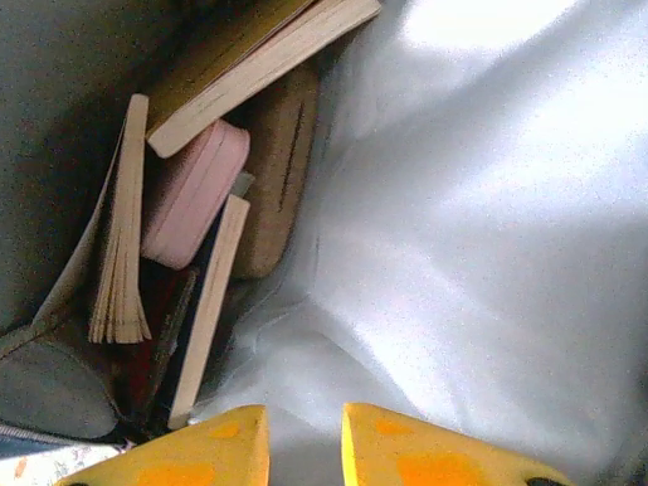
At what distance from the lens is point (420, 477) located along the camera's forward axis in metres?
0.070

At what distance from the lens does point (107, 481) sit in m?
0.063

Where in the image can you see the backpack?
(497, 189)

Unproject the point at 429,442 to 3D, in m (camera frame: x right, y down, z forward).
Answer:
(0.016, 0.030, 0.074)

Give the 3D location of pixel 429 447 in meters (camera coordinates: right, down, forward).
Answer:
(0.016, 0.030, 0.073)

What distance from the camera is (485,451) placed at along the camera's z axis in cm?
7.2

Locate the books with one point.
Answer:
[258,57]

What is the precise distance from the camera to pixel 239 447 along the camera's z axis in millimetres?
72

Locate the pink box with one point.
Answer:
(189, 195)

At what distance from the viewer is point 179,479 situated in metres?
0.068

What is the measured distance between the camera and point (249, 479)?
0.065 meters

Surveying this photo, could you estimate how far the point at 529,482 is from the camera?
6.3 cm

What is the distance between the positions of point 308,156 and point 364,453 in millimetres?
208

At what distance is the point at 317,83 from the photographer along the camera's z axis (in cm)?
25.8
